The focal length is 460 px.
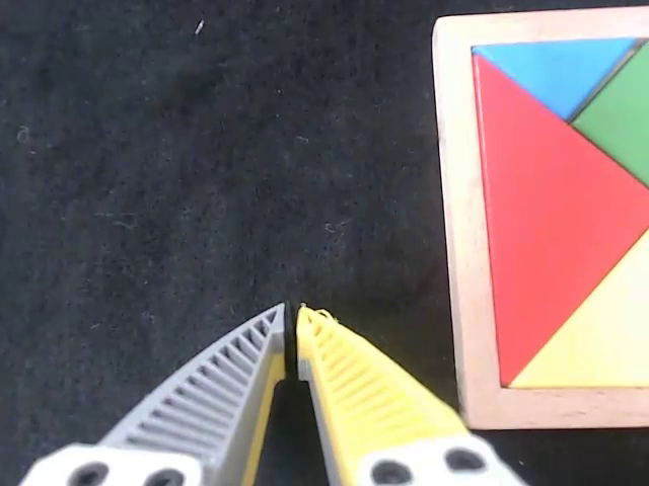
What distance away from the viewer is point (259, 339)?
0.11 m

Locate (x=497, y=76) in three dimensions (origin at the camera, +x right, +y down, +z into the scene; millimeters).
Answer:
(54, -47, 137)

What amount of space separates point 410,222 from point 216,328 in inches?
2.57

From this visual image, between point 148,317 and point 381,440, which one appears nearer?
point 381,440

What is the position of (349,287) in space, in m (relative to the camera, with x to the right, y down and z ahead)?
(0.011, 0.015, 0.136)

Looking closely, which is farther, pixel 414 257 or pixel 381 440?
pixel 414 257

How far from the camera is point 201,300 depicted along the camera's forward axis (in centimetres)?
13.7

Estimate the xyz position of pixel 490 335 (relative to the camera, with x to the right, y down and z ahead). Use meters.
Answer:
(0.048, 0.027, 0.127)

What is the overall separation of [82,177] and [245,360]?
0.276 ft

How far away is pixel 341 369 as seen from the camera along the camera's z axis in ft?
0.33

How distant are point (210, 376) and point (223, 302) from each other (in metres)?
0.04

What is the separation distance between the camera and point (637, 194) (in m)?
0.13

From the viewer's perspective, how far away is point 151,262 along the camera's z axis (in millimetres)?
140

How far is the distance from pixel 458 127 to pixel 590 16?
0.173 ft

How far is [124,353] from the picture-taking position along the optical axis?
0.14m

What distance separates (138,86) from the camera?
148 mm

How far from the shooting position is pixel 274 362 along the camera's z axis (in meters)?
0.11

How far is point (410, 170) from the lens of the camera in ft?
0.46

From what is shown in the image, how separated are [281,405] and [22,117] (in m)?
0.12
